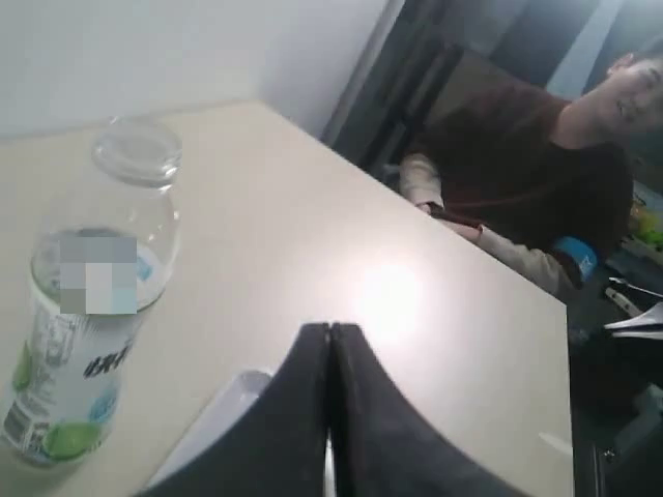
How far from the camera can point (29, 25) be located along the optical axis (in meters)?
0.504

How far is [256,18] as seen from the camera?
2.705 ft

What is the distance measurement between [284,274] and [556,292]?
0.827 metres

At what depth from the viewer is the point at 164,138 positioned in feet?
0.837

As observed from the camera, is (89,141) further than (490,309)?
No

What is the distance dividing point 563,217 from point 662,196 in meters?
0.628

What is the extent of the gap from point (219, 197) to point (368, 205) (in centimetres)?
28.3

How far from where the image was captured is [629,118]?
115.3 cm

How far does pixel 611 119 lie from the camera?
3.866 ft

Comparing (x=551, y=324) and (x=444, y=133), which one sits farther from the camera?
(x=444, y=133)

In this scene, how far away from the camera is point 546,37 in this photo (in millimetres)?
1962

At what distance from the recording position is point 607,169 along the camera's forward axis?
124.1cm

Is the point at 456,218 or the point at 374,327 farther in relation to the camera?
the point at 456,218

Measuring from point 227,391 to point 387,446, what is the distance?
38.3 cm

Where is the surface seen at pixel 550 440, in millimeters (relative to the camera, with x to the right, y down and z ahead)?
(244, 237, 569)

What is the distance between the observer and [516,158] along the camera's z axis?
50.91 inches

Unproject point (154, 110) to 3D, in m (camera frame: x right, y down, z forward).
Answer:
(-0.256, -0.169, 0.752)

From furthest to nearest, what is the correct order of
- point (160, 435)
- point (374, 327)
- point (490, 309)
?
point (490, 309)
point (374, 327)
point (160, 435)

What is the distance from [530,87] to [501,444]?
108.4 centimetres

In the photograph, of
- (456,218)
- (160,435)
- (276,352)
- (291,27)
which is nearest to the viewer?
(160,435)

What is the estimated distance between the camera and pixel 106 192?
0.240 metres

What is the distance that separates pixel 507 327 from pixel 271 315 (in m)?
0.374

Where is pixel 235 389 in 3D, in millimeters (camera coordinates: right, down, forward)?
(-79, 138, 431)
